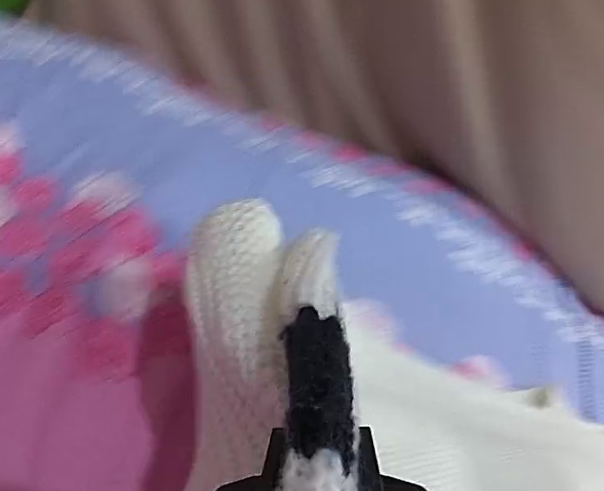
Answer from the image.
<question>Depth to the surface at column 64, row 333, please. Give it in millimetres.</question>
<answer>217 millimetres</answer>
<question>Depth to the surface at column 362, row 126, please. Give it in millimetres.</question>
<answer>560 millimetres</answer>
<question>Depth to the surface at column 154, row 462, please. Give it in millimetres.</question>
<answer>192 millimetres</answer>
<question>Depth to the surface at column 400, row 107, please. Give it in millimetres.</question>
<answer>526 millimetres</answer>
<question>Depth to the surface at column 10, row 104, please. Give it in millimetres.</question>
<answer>308 millimetres</answer>
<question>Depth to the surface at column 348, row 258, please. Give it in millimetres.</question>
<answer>370 millimetres</answer>
